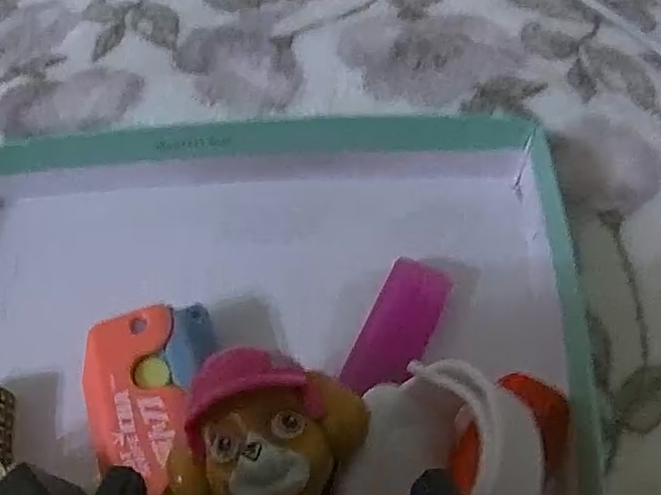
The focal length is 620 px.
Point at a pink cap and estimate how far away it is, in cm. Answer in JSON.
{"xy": [252, 378], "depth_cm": 13.1}
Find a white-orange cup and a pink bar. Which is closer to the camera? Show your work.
White-orange cup: at (493, 445), depth ≈ 12.6 cm
Pink bar: at (398, 325), depth ≈ 17.8 cm
Comparison: 12.6 < 17.8
Closer: white-orange cup
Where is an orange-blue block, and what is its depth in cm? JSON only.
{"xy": [142, 385], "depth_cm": 16.8}
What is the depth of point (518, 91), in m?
0.220
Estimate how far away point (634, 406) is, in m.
0.170
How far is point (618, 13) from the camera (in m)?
0.235
